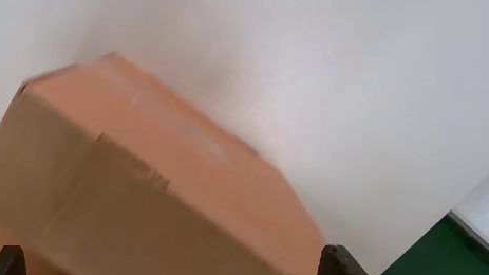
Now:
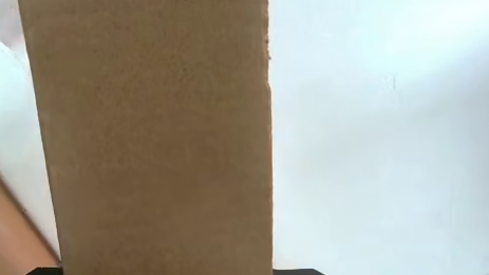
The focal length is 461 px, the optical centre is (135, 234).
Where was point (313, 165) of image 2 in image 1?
out of view
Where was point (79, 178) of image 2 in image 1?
moved
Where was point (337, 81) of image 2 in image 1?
out of view
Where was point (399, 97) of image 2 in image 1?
out of view
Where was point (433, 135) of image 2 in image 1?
out of view
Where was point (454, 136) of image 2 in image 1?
out of view
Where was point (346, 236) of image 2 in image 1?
[413, 42]
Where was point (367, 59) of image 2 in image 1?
out of view
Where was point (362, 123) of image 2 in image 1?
out of view
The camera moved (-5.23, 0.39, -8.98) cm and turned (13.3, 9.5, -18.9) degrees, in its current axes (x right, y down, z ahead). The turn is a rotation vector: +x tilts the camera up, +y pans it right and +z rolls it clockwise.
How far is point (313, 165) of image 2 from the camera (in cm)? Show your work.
Match in image 1: out of view, so can't triangulate
Estimated depth ≈ 49.8 cm
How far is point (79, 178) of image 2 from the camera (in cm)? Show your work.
Match in image 1: it moved, so can't triangulate
Estimated depth ≈ 11.2 cm
